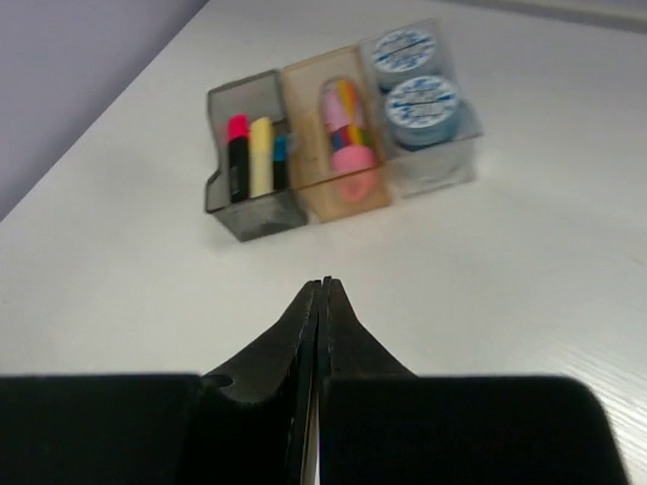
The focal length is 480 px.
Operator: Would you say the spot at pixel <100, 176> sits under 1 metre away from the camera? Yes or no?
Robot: yes
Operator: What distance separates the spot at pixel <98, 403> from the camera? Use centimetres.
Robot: about 3.4 centimetres
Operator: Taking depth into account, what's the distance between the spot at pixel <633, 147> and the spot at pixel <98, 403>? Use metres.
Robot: about 0.470 metres
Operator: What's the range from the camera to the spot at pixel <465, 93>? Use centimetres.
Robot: about 48.0 centimetres
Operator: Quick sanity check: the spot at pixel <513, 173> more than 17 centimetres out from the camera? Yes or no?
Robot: yes
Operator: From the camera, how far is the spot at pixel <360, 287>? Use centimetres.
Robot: about 40.8 centimetres
